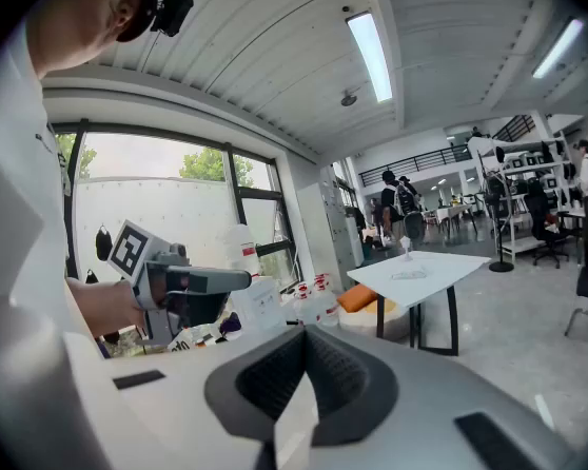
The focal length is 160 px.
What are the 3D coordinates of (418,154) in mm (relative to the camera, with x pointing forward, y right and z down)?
(5415, 5404, -3660)

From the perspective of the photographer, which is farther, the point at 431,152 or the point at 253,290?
the point at 431,152

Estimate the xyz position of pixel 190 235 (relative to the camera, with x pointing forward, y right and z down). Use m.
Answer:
(1.479, -1.062, -0.005)

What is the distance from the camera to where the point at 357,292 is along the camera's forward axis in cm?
174.1

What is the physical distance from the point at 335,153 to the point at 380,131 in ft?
3.476

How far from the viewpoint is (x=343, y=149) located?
312.9 cm

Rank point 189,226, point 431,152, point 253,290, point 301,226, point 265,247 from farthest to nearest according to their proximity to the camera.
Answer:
1. point 431,152
2. point 301,226
3. point 265,247
4. point 189,226
5. point 253,290

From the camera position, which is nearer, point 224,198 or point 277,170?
point 224,198

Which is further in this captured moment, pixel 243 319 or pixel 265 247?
pixel 265 247

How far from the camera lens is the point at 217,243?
1697mm

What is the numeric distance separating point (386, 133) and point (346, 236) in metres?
2.231

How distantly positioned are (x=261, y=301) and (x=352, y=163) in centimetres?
798.0

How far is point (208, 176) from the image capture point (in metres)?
1.761

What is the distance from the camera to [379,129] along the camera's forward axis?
2583mm

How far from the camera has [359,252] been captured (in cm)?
310.5

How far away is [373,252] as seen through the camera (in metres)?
3.983

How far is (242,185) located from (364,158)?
7.060 meters

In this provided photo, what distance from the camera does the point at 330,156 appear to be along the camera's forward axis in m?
3.345

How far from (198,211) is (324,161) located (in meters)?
2.909

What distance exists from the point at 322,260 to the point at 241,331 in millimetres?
1527

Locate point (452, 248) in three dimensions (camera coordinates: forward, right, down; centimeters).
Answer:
(223.5, 307.0, 21.1)

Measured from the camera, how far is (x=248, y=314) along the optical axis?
1.200 metres

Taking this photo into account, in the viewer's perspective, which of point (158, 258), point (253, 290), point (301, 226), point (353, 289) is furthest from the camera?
point (301, 226)
